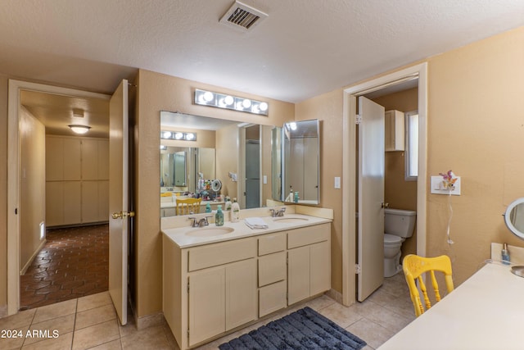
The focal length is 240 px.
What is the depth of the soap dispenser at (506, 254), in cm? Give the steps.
Opposite edges: (505, 243), (506, 264)
Real span ~ 13.3 cm
Apparent span = sqrt((506 - 505)**2 + (264 - 243)**2) = 21 px
Distance from the camera = focal length * real span / apparent span = 240 * 13.3 / 21 = 152.0 cm
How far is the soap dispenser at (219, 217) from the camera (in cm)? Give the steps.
Opposite edges: (219, 205), (219, 226)
Real span ~ 20.1 cm
Apparent span = 226 - 205 = 21 px
Distance from the camera = focal length * real span / apparent span = 240 * 20.1 / 21 = 229.7 cm
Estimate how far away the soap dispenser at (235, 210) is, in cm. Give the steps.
Opposite edges: (235, 197), (234, 222)
Real span ~ 25.0 cm
Apparent span = sqrt((235 - 234)**2 + (222 - 197)**2) = 25 px
Distance from the camera = focal length * real span / apparent span = 240 * 25.0 / 25 = 240.0 cm
